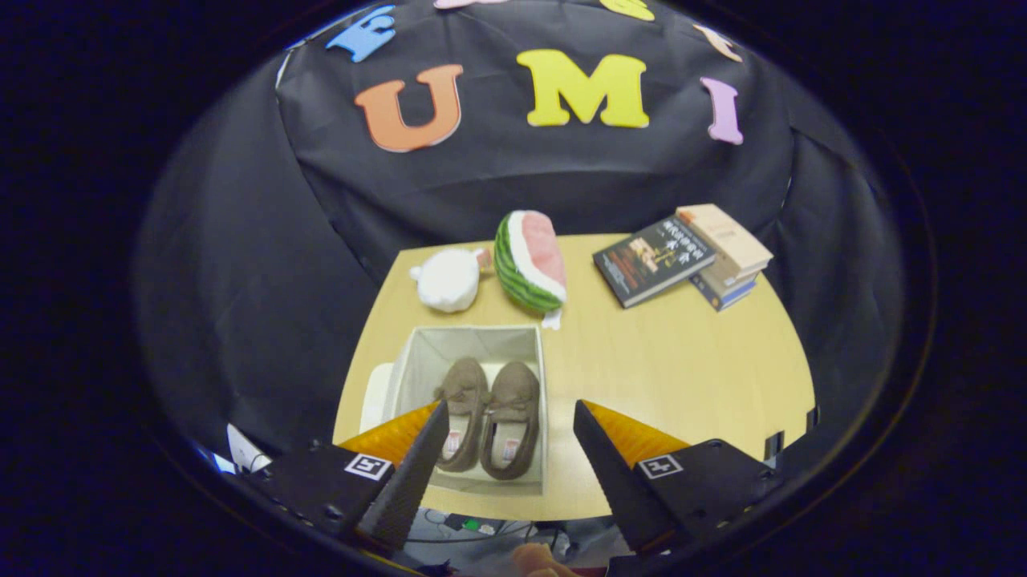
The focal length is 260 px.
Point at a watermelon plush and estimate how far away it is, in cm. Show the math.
Pixel: (525, 253)
Endpoints: (496, 271), (560, 253)
Span in the image = sqrt((560 - 496)^2 + (271 - 253)^2) = 66 px
True span ≈ 14.0 cm
Distance from the camera = focal length * true span / span in the image = 260 * 14.0 / 66 = 55.2 cm
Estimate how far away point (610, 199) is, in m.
0.740
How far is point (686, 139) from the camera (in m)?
0.529
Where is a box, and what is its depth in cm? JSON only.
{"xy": [404, 381], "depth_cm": 30.2}
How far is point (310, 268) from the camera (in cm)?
68.0
